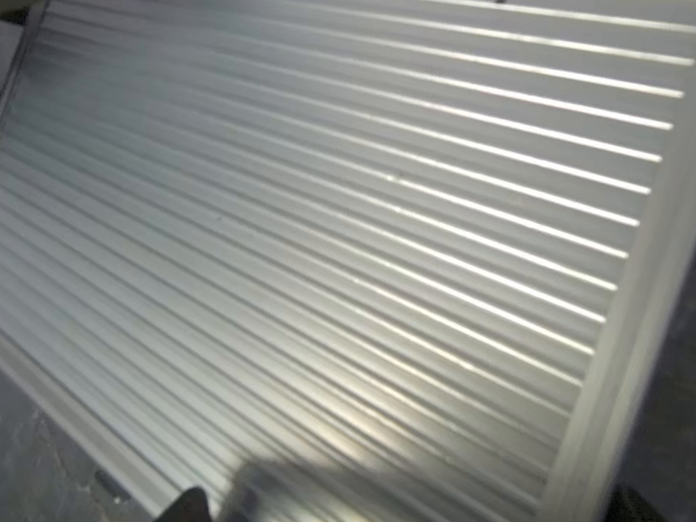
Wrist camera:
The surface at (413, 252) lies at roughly 8.9 centimetres from the camera.
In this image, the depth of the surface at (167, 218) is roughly 12.2 centimetres.
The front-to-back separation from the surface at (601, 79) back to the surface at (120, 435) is 4.4 centimetres.
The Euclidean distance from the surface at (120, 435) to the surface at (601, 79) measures 12.2 centimetres.
